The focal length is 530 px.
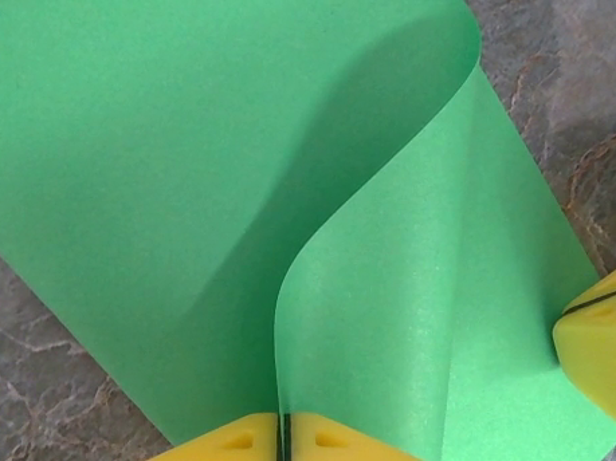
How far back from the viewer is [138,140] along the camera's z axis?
0.089m

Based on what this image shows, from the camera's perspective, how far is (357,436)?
0.080 metres

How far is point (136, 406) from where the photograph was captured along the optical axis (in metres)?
0.092

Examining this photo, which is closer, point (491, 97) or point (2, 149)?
point (2, 149)

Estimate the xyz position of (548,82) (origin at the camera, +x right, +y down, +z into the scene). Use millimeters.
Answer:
(52, -32, 119)

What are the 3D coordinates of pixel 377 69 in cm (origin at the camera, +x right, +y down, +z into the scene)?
(1.3, -3.1, 10.3)

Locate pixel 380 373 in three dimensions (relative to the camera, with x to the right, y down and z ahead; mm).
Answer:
(14, 28, 103)

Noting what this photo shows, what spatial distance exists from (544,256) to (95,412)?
9.9 centimetres

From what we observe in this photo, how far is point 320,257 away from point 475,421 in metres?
0.054

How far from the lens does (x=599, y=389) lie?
0.363 ft

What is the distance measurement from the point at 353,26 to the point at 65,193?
61mm

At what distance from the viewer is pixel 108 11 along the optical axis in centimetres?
8.6

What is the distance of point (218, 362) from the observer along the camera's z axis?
96 mm

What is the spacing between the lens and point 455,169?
0.109m

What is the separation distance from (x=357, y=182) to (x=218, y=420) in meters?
0.052

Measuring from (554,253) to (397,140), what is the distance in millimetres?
48

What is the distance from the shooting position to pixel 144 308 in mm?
91

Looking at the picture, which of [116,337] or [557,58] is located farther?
[557,58]

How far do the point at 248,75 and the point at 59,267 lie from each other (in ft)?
0.154

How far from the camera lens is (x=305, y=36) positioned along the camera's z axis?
98 mm

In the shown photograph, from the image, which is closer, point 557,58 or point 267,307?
point 267,307
